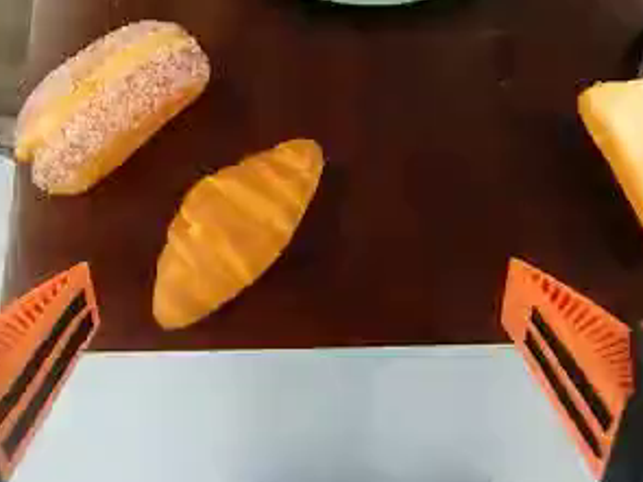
Which is the far one, the spot at 66,286 or the croissant at 238,236?
Options: the croissant at 238,236 | the spot at 66,286
the croissant at 238,236
I need to know which of the sugared bun at 112,105 and the spot at 382,456 is farther from the camera.
Options: the sugared bun at 112,105 | the spot at 382,456
the spot at 382,456
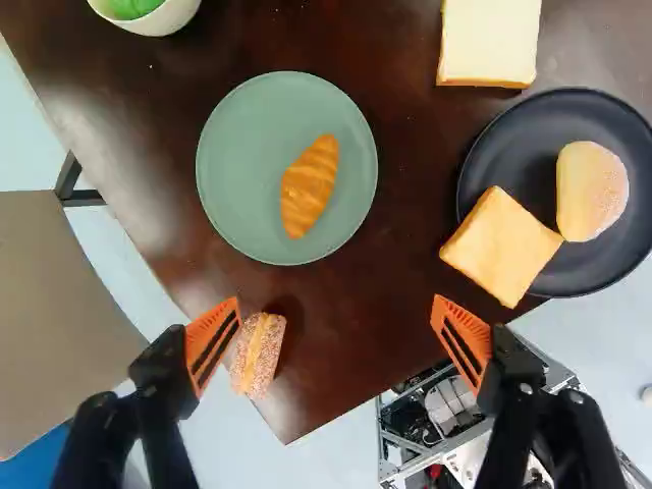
Which is the far one, the pale bun at 591,189 or the spot at 271,441?
Options: the spot at 271,441 | the pale bun at 591,189
the spot at 271,441
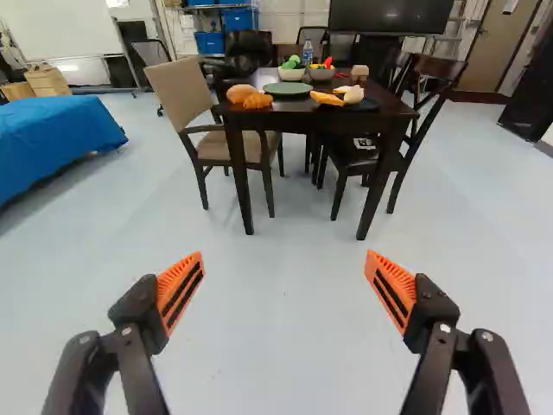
Which is the far one, the dark wood table at 295,107 or the spot at 160,312?
Options: the dark wood table at 295,107 | the spot at 160,312
the dark wood table at 295,107
